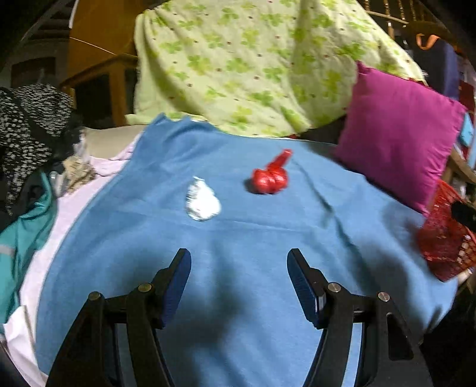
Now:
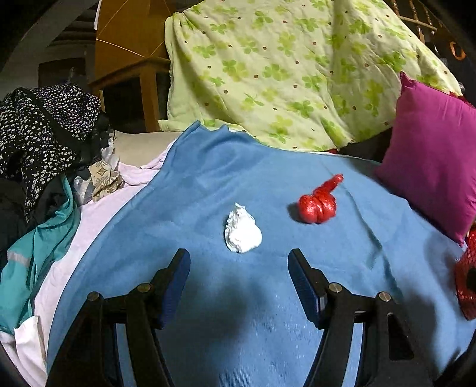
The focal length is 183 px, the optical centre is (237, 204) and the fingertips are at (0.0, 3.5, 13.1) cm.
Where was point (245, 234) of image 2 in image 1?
[204, 203]
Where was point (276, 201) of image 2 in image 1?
[234, 178]
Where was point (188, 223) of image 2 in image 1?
[155, 200]
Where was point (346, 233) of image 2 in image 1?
[298, 201]
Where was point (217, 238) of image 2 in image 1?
[181, 210]
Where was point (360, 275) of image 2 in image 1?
[312, 233]
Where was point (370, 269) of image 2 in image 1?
[322, 228]
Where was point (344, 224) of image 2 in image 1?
[296, 193]
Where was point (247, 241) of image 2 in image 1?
[206, 209]
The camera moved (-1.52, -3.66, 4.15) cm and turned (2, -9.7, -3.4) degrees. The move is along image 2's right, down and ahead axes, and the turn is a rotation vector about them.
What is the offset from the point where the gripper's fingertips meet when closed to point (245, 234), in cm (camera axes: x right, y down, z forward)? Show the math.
Same point in image 1: (204, 203)
Lens distortion: small
Without the rotation = (204, 203) rotated by (-2, 9.7, 3.4) degrees = (235, 208)
Disparity in y = 208 - 234 = -26 px
Pixels from centre = 208 - 204 = 4 px
Depth = (focal length × move down - pixels from centre × move ahead) / disparity = (183 × (-3.66) - 4 × 4.15) / (-26) = (-669.78 - 16.6) / (-26) = -686.38 / (-26) = 26.4 cm
Right of the camera = (x - centre x) × depth / focal length = (245 - 237) × 26.4 / 183 = 1.2 cm
Down from the camera = (y - centre y) × depth / focal length = (234 - 204) × 26.4 / 183 = 4.3 cm
From the fingertips = (right, down, depth) - fingertips = (1.2, 4.3, 26.4) - (0.0, 3.5, 13.1) = (1.2, 0.8, 13.3) cm
If I closed now, would that point be between the fingertips? no
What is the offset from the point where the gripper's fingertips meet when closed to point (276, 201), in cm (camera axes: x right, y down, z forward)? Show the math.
Same point in image 1: (234, 178)
Lens distortion: small
Without the rotation = (234, 178) rotated by (-2, 9.7, 3.4) degrees = (267, 185)
Disparity in y = 185 - 201 = -16 px
Pixels from centre = 185 - 204 = -19 px
Depth = (focal length × move down - pixels from centre × move ahead) / disparity = (183 × (-3.66) - (-19) × 4.15) / (-16) = (-669.78 - (-78.85)) / (-16) = -590.93 / (-16) = 36.9 cm
Right of the camera ≈ 8.0 cm
Down from the camera ≈ -0.7 cm
From the fingertips = (right, down, depth) - fingertips = (8.0, -0.7, 36.9) - (0.0, 3.5, 13.1) = (8.0, -4.2, 23.8) cm
If I closed now, would that point be between the fingertips? no
